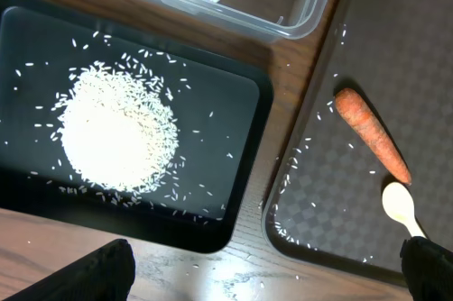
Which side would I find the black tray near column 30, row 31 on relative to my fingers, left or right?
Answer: left
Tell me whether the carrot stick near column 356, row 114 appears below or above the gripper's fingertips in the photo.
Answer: above
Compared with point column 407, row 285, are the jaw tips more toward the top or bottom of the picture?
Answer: top
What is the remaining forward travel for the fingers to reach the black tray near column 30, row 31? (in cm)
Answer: 22.1 cm
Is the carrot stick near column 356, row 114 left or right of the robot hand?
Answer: right
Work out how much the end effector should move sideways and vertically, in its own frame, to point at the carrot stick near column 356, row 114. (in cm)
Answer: 9.1 cm right; 2.4 cm down
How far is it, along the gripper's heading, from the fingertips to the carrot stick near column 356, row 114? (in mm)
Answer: 208 mm
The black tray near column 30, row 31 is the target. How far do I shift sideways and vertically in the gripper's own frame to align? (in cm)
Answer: 22.0 cm left; 5.3 cm up
